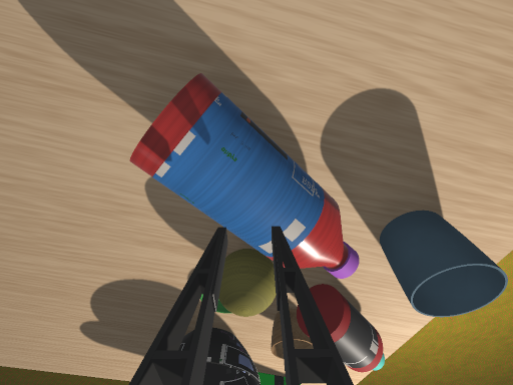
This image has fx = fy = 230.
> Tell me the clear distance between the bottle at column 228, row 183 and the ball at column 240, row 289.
~2.1 centimeters
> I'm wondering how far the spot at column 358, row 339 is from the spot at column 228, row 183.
~23.6 centimeters
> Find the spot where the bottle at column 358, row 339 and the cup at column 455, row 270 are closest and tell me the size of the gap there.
~6.0 centimeters
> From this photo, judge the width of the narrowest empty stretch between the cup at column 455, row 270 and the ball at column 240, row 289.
~10.6 centimeters
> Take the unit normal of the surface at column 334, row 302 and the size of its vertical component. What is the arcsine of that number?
~0 deg
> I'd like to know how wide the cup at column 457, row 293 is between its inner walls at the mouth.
~6.4 centimeters
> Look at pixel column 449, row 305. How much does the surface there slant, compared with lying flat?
~90 deg
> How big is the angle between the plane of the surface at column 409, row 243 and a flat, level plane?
~88 deg
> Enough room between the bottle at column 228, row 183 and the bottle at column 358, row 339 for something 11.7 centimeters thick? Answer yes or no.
No
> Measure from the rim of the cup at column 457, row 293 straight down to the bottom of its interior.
~6.2 centimeters
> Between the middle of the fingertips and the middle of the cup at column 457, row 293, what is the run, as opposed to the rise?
~17.7 centimeters
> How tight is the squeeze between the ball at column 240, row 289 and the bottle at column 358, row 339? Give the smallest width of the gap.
~5.7 centimeters
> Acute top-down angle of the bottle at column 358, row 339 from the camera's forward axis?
~42 deg
